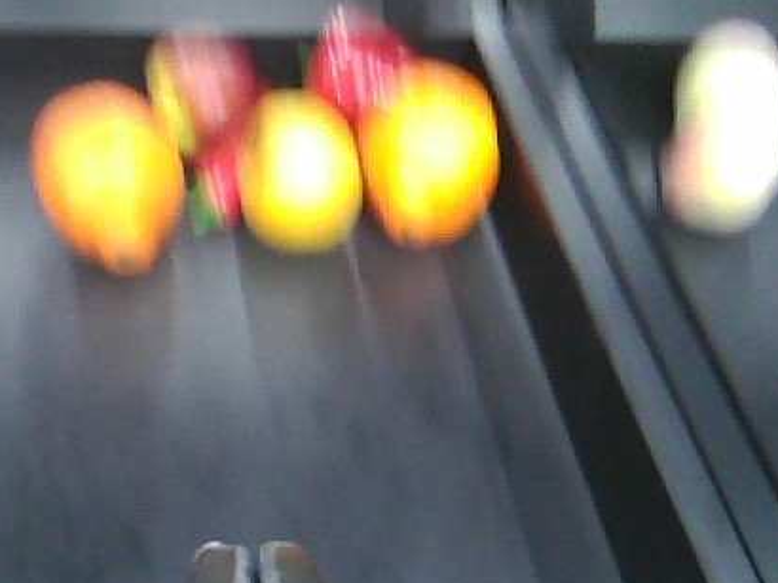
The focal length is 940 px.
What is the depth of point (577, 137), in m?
0.644
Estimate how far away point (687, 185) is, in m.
0.664
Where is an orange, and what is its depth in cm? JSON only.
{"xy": [107, 162], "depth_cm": 57.8}
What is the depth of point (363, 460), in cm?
53.8
